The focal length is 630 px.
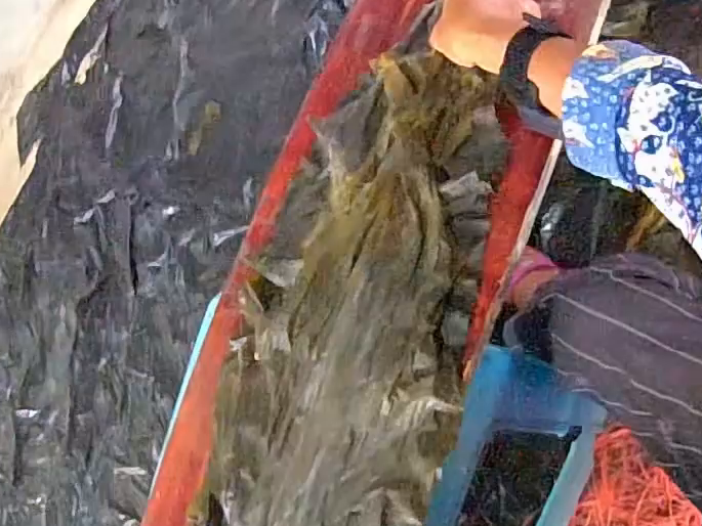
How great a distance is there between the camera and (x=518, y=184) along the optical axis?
0.46m

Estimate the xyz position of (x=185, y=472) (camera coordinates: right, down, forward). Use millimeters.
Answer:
(-154, 188, 541)

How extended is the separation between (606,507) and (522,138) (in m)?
0.54

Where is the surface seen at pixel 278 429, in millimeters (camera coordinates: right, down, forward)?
(-59, 132, 491)

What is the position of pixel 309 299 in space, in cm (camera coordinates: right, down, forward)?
(-3.4, 2.9, 51.0)

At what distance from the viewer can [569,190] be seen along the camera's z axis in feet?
2.86

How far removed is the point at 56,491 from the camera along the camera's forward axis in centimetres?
127.0

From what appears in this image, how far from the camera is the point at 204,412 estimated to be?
1.801 feet

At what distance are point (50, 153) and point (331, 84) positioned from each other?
4.793ft

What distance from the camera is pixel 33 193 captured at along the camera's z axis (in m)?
1.72

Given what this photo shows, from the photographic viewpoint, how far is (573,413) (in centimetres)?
65.6

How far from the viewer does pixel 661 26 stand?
2.919 ft

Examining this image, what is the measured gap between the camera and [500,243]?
451mm

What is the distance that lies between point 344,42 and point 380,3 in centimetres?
5.4

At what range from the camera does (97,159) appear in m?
1.56
